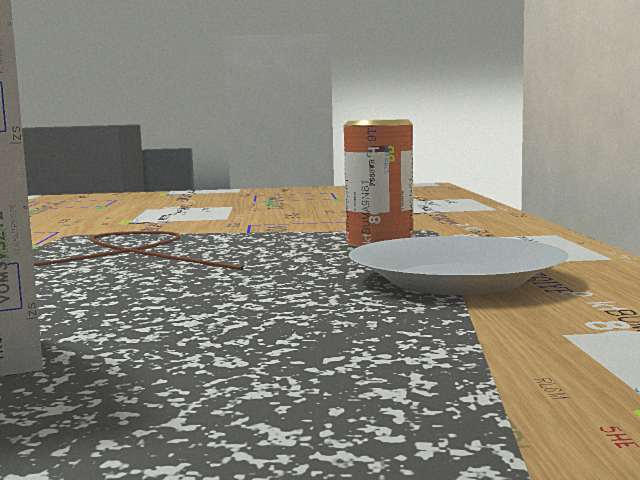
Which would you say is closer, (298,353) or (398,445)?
(398,445)

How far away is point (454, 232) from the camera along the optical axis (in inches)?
33.00

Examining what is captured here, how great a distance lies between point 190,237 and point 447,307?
0.402 metres

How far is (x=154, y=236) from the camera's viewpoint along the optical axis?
2.828 ft

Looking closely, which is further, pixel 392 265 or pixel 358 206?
pixel 358 206

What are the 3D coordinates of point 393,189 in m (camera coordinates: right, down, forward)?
(0.068, -0.047, 0.725)

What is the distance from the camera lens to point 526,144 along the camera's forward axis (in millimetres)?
1403

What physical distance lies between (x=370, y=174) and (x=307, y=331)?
282 mm

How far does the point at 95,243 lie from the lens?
821 mm

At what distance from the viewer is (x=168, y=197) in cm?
128.3

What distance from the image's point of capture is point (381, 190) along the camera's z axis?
723mm

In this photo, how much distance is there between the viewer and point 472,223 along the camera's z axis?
0.901 meters

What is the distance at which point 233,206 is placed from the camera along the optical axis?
3.714 feet

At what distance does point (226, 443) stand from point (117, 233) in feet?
1.979

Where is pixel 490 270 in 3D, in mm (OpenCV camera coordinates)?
(134, 24, 613)

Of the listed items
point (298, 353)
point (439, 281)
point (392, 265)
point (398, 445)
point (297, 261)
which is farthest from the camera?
point (297, 261)

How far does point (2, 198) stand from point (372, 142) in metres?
0.393
